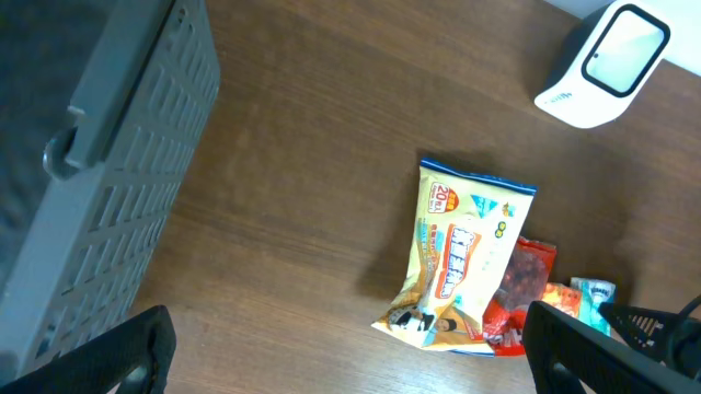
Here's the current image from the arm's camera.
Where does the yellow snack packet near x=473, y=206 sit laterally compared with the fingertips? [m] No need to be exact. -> 0.14 m to the right
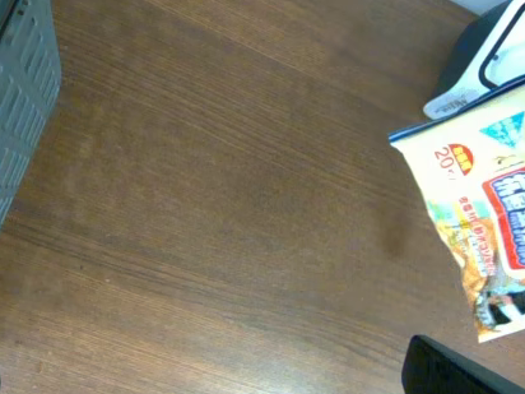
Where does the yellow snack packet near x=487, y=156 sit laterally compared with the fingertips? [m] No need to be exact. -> 0.23 m to the right
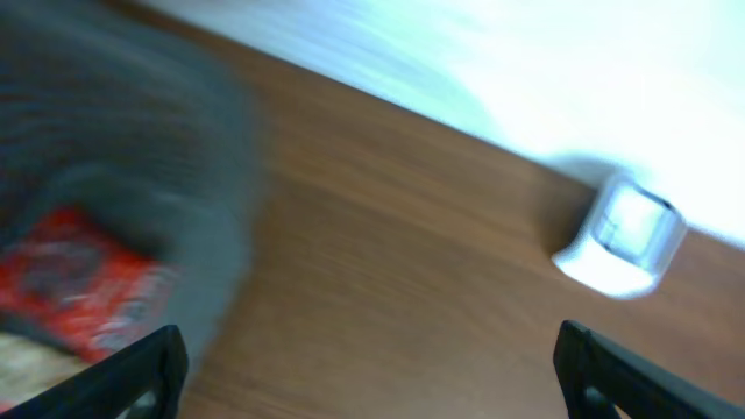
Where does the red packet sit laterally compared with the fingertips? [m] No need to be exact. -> 0.29 m to the left
